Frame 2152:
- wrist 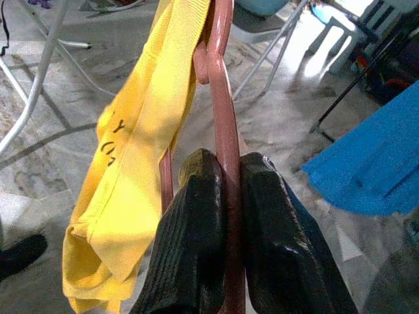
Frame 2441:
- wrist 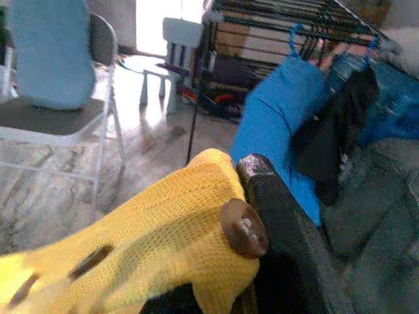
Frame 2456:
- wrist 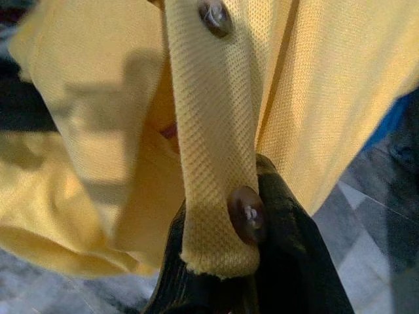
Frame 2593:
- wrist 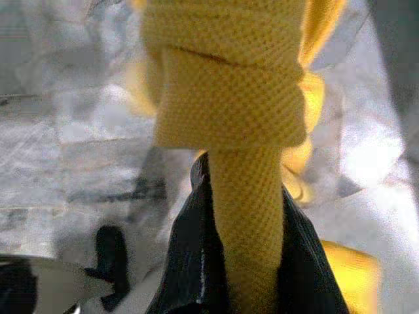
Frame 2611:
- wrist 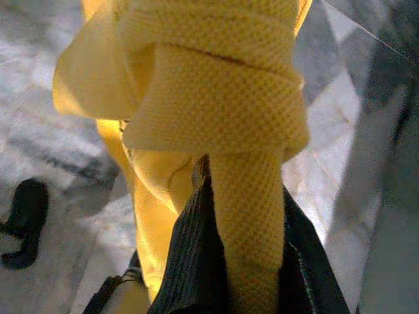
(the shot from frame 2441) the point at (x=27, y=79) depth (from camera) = 967 millimetres
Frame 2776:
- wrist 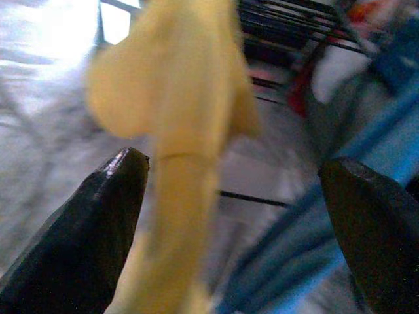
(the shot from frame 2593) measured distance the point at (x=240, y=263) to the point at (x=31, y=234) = 803 millimetres
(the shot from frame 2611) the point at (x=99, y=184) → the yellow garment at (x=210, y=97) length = 656 millimetres
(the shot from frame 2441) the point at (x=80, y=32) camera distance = 965 millimetres
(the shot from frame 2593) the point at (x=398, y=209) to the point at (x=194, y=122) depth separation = 592 millimetres
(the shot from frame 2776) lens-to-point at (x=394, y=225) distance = 62 millimetres
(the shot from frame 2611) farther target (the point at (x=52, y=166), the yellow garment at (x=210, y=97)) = the point at (x=52, y=166)
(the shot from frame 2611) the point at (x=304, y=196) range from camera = 749 millimetres
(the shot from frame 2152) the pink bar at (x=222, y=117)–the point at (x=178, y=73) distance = 52 millimetres
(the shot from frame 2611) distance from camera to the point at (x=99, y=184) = 647 millimetres
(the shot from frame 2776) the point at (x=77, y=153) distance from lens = 927 millimetres
